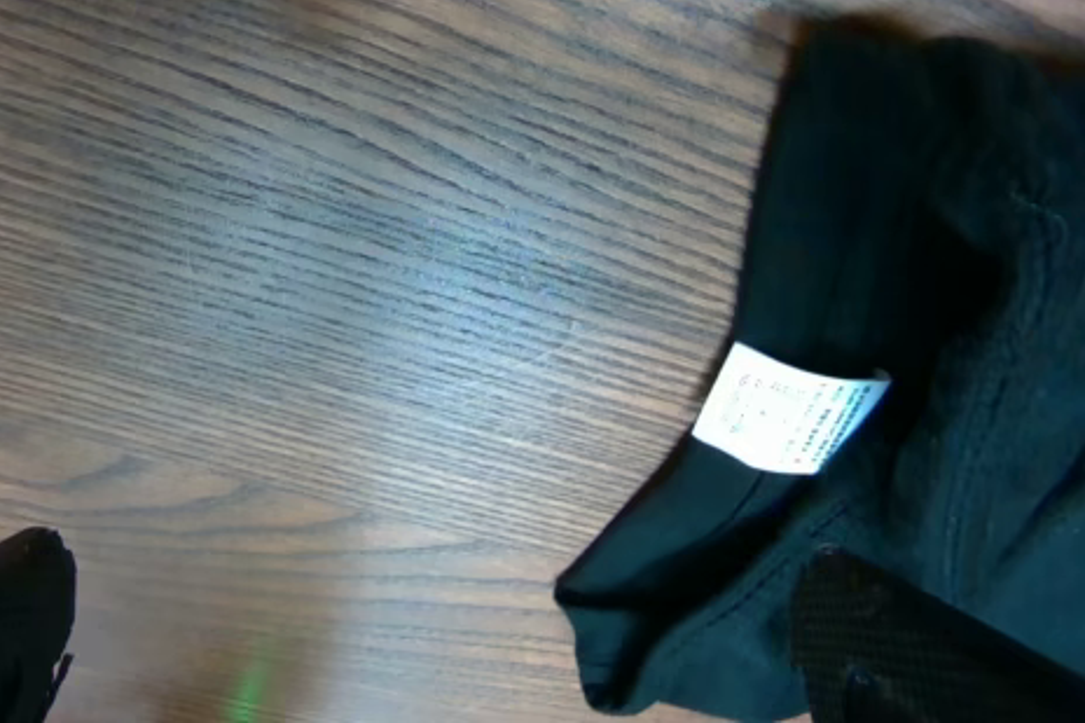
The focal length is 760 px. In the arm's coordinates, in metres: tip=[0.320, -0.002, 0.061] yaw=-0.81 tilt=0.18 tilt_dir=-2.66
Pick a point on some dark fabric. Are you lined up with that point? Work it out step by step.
Dark fabric: pixel (966, 230)
Where the gripper would land: (452, 268)
Error right in the image ≈ 0.094 m
Error up in the image ≈ 0.015 m
Image right, in the arm's axes = (cos(yaw), sin(yaw)) = (cos(-0.81), sin(-0.81)) = (0.689, -0.724)
Image up, in the arm's axes = (-sin(yaw), cos(yaw)) = (0.724, 0.689)
Move = error right × image right + error up × image up = 0.094 × (0.689, -0.724) + 0.015 × (0.724, 0.689) = (0.076, -0.058) m
Target = tip + move = (0.320, -0.002) + (0.076, -0.058) = (0.396, -0.060) m
Length of the move = √(0.076² + (-0.058)²) = 0.096 m
Lined up (within 0.02 m)? 0.096 ≥ 0.02, so no
